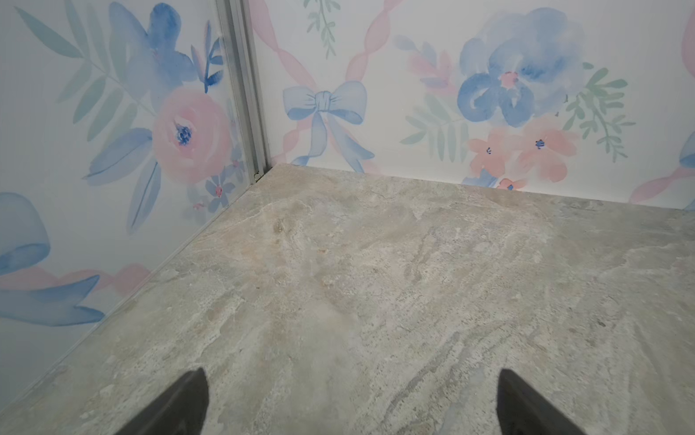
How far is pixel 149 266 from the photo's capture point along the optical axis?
1.216ft

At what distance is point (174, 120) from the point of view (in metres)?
0.38

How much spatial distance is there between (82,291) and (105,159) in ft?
0.41

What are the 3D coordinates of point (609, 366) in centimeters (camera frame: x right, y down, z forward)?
(19.6, 10.3, 22.1)

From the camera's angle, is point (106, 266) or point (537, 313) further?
point (106, 266)

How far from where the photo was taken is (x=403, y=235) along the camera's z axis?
0.35 meters

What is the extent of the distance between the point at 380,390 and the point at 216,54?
0.46m

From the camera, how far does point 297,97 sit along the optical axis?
0.49 meters

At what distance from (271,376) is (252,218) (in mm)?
209

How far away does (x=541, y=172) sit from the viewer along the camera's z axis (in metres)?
0.45

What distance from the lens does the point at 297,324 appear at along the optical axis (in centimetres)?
25.4

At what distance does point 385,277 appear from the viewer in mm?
296

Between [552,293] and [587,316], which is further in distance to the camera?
[552,293]

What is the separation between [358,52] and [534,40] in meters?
0.23

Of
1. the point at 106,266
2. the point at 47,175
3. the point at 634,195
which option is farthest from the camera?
the point at 634,195

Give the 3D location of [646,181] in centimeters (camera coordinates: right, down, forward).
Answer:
(42.3, -4.8, 41.7)

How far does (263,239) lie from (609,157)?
19.03 inches

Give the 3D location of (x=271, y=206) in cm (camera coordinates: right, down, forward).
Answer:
(-10.5, -1.4, 40.7)

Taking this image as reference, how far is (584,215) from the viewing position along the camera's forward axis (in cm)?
38.1

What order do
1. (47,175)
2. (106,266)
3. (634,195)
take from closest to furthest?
1. (47,175)
2. (106,266)
3. (634,195)

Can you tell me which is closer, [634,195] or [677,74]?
[677,74]

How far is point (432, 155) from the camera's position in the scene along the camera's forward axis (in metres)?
0.48

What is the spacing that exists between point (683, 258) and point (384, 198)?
1.090ft
